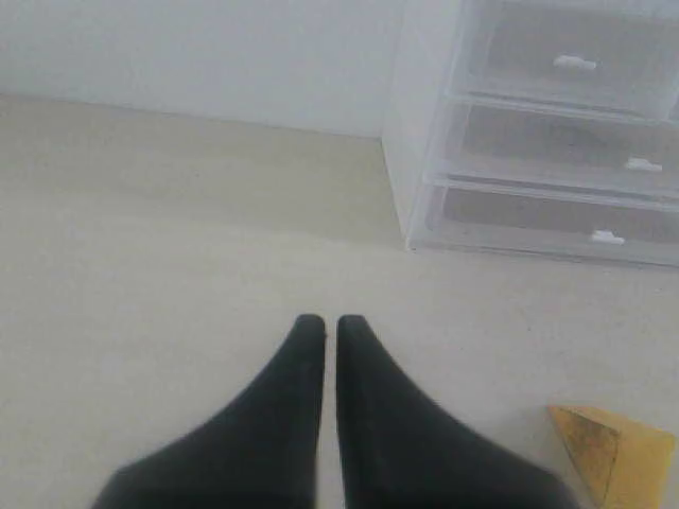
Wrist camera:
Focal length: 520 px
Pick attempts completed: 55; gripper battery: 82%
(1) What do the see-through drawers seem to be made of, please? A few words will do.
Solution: Clear plastic
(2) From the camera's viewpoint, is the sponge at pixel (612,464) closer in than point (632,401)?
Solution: yes
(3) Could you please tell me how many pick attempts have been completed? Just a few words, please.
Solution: 55 pick attempts
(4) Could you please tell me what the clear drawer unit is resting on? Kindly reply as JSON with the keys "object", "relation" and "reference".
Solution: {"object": "clear drawer unit", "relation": "on", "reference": "pale flat surface"}
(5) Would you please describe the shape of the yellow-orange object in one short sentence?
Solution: It is an angular, wedge-like block.
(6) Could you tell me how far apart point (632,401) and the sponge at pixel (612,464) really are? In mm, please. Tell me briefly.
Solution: Somewhere around 96 millimetres.
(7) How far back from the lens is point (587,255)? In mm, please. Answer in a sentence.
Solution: I'd say 497 millimetres.
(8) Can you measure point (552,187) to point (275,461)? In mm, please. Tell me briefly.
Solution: ~453 millimetres
